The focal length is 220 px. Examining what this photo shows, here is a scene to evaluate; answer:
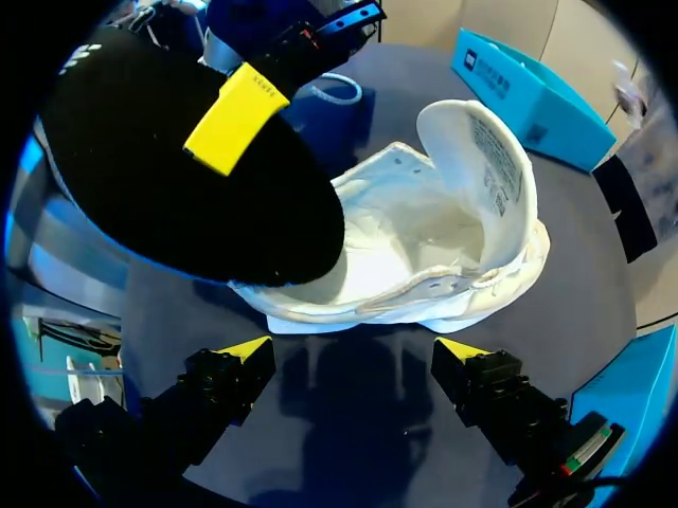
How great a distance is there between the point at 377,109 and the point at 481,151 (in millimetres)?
306

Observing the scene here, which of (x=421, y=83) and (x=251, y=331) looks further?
(x=421, y=83)

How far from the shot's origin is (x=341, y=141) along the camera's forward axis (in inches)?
10.77

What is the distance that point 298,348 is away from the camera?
0.609 ft

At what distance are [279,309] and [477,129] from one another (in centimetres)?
12.8

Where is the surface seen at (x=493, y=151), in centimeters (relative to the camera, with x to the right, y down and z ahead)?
(5.3, -4.1, 6.5)

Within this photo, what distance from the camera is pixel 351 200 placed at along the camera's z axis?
0.144m

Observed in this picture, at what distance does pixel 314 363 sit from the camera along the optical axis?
0.593 feet

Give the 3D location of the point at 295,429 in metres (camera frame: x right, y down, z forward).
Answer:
(-0.054, 0.156, 0.157)

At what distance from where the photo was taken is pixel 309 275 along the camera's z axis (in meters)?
0.102

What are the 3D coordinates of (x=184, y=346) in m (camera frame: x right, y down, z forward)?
(-0.189, 0.097, 0.182)

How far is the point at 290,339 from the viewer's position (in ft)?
0.618

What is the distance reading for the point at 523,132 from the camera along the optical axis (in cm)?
25.0

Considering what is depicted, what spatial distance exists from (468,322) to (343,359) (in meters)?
0.117

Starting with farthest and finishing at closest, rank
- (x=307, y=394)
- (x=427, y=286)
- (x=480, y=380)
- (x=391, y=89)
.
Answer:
(x=391, y=89)
(x=307, y=394)
(x=427, y=286)
(x=480, y=380)

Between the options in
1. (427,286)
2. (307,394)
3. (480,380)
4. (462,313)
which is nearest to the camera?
(480,380)

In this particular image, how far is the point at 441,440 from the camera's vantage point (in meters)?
0.148

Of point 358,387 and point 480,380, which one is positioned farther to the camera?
point 358,387

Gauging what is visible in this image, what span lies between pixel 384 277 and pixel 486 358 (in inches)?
4.11

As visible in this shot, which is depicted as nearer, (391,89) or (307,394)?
(307,394)

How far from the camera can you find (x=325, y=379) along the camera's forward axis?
0.175 m

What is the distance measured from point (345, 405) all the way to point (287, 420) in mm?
58

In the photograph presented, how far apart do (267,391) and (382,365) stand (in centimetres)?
11.0
